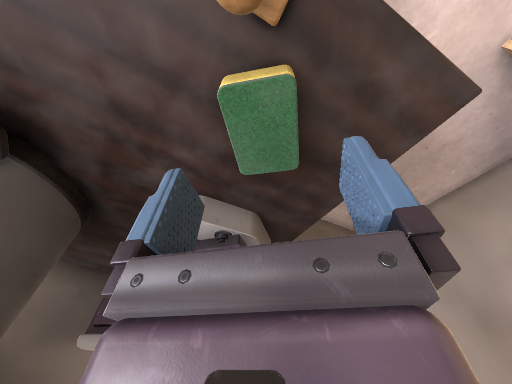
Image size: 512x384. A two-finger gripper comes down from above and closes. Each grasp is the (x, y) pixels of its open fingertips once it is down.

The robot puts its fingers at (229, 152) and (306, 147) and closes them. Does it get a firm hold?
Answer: Yes

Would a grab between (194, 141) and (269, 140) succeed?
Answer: No

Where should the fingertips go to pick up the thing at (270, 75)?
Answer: [[222, 128], [306, 115]]

